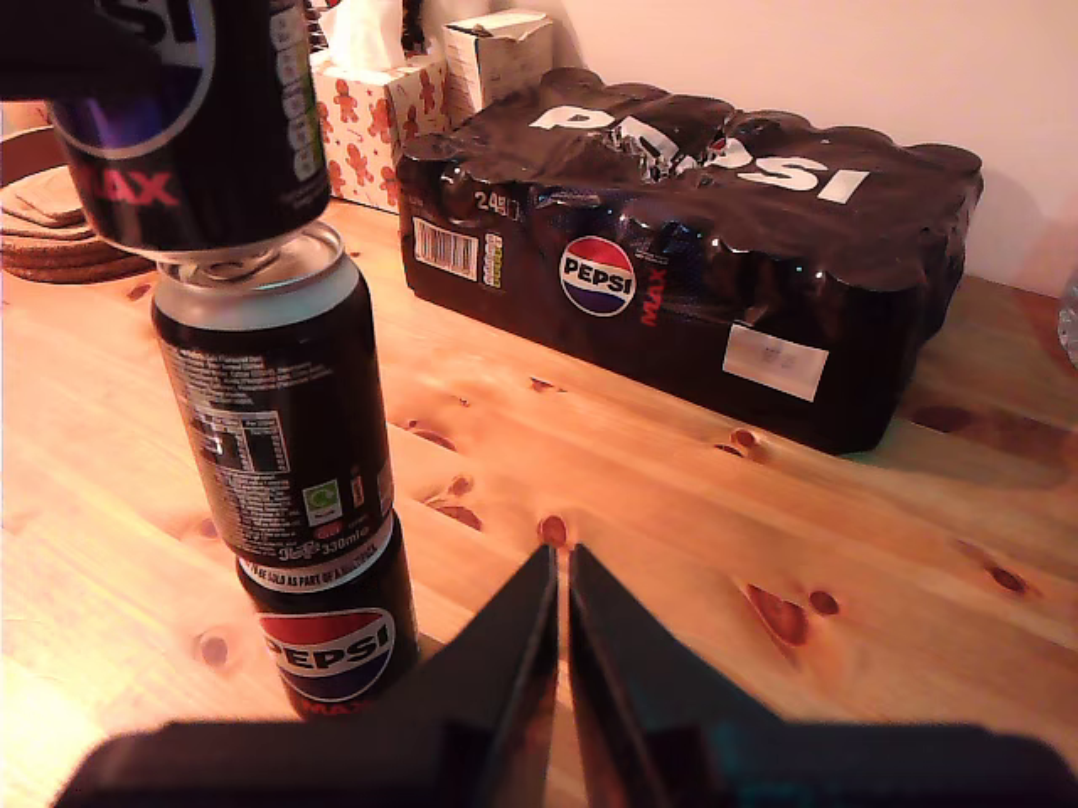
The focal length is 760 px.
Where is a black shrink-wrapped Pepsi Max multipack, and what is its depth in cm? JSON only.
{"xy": [758, 265], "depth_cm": 45.8}
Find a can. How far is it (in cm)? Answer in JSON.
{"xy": [196, 167], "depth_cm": 18.2}
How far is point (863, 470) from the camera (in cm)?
48.4
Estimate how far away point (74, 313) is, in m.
0.615
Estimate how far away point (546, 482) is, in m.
0.474
